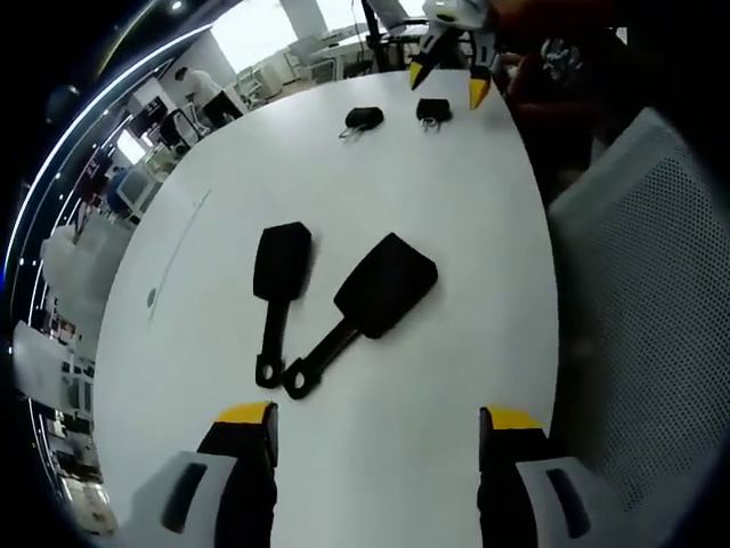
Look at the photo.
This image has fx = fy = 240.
In camera coordinates, the spot at pixel <540, 399> has a depth of 13.7 cm.
In this photo, of the spot at pixel <372, 335> and the spot at pixel <366, 203>, the more distant one is the spot at pixel <366, 203>.
The depth of the spot at pixel <491, 193> is 21.2 cm.
